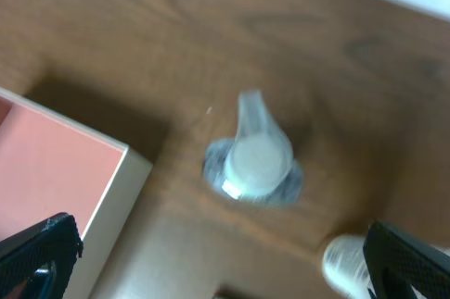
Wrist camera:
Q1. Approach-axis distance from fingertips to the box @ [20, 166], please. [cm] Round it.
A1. 22 cm

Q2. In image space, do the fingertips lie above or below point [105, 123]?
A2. below

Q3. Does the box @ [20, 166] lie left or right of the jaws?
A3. left

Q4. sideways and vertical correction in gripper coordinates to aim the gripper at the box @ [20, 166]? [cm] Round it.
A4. 23 cm to the left, 11 cm down

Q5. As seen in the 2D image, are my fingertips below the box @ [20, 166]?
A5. yes

